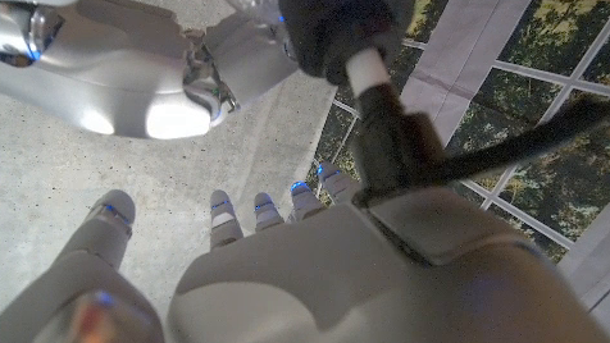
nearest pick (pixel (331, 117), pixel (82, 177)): pixel (82, 177)
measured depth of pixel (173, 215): 872 millimetres
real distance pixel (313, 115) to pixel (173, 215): 536 millimetres
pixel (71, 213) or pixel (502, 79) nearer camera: pixel (502, 79)
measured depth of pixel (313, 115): 929 millimetres
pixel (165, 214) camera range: 854 millimetres
